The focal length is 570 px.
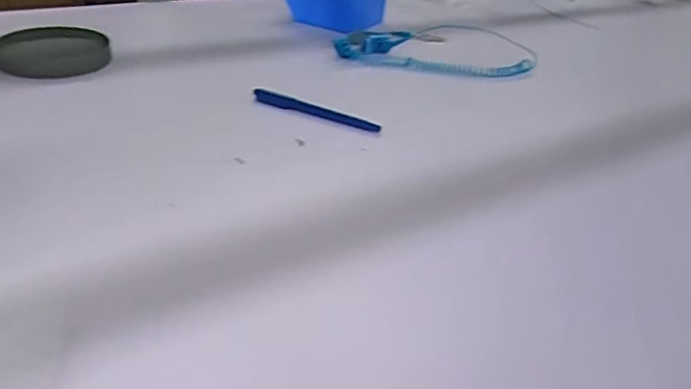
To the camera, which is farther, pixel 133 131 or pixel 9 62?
pixel 9 62

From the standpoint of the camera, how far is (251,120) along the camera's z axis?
1.746ft

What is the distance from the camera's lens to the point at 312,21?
826 millimetres

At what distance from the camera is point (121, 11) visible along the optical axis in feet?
2.691

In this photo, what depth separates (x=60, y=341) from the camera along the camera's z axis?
28.7cm

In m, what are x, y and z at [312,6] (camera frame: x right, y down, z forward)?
(-0.047, -0.268, 0.814)

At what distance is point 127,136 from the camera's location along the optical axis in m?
0.463

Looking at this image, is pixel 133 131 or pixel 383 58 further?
pixel 383 58

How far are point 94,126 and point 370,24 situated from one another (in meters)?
0.510

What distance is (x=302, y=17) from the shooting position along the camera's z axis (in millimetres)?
830

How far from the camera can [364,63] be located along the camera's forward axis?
0.713 metres

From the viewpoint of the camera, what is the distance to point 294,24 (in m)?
0.834

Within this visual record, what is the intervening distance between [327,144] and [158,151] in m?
0.144

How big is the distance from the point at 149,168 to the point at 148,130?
6.2 cm

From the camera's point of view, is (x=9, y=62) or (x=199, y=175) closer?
(x=199, y=175)

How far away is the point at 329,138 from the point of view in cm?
51.9

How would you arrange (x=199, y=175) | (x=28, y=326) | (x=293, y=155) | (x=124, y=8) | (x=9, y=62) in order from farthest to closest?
1. (x=124, y=8)
2. (x=9, y=62)
3. (x=293, y=155)
4. (x=199, y=175)
5. (x=28, y=326)

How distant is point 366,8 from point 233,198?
49.1cm

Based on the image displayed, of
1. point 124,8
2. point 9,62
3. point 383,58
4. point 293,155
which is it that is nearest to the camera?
point 293,155

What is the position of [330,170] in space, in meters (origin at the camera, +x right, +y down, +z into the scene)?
(-0.013, -0.021, 0.486)

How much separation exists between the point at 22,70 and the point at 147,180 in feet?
0.921

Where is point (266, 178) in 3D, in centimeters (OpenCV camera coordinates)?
(-6.3, -1.2, 45.6)

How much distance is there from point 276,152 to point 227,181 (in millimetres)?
66
